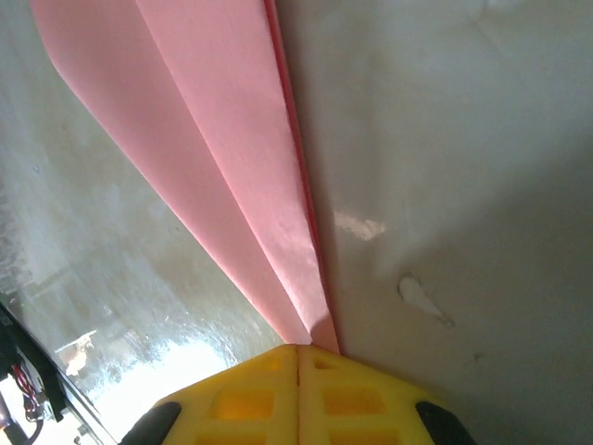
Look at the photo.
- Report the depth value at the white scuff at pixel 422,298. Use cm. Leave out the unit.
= 6.7
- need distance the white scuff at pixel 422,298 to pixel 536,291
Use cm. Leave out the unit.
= 1.8
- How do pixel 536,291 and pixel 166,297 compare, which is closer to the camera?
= pixel 536,291
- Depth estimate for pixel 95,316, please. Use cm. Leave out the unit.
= 18.7
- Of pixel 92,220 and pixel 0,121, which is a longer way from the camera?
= pixel 0,121
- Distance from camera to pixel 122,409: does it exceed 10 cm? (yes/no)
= Yes
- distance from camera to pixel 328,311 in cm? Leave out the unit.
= 8.2
